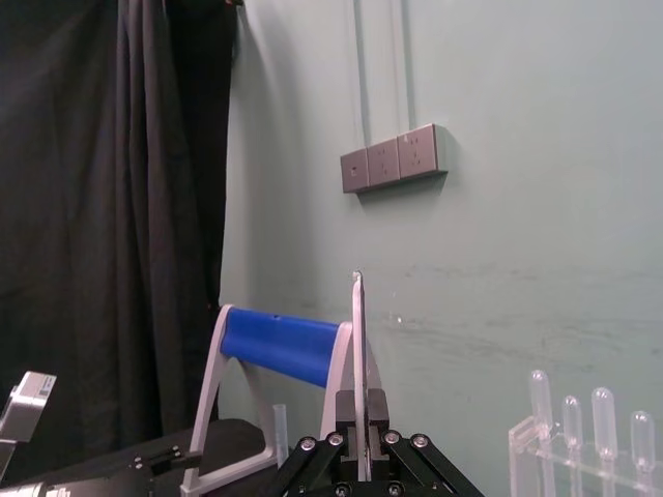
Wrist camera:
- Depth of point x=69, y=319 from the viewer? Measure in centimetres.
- Approx. 108.7 cm.
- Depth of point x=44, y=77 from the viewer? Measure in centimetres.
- Approx. 108.8 cm.
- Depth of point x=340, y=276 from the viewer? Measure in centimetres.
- Approx. 102.4 cm.
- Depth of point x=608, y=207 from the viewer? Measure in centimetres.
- Approx. 57.0 cm.
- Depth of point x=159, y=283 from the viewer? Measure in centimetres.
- Approx. 95.1 cm.
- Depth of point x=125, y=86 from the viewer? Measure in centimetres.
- Approx. 106.5 cm.
